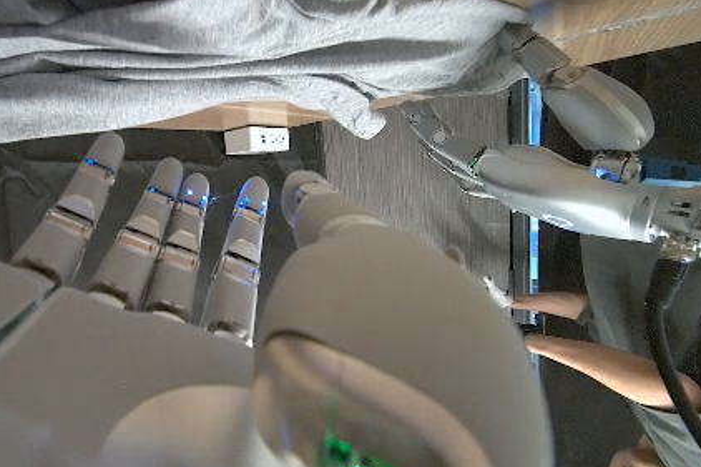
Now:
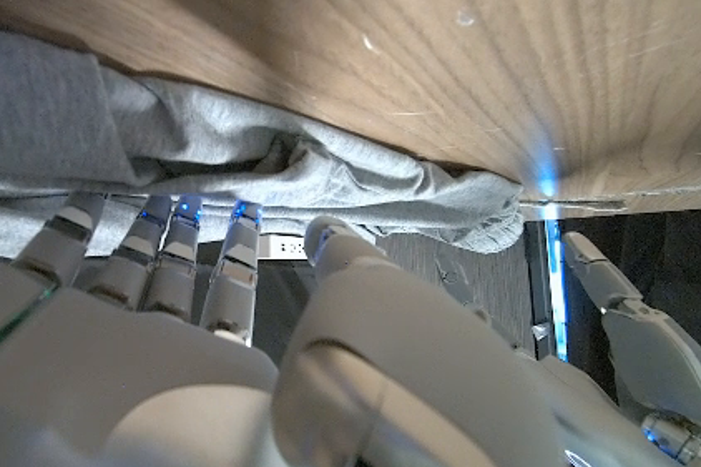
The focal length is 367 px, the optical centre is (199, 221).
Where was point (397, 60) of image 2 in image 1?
out of view
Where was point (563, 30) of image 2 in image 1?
out of view
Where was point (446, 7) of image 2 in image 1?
out of view
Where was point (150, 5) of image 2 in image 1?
out of view
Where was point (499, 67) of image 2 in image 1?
out of view
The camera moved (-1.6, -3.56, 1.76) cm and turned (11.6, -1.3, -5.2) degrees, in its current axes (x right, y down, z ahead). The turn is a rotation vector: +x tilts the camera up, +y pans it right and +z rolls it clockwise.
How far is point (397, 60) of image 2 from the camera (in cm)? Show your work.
Match in image 1: out of view, so can't triangulate
Depth by eye ≈ 11.7 cm
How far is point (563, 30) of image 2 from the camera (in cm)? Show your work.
Match in image 1: out of view, so can't triangulate
Depth by eye ≈ 10.4 cm
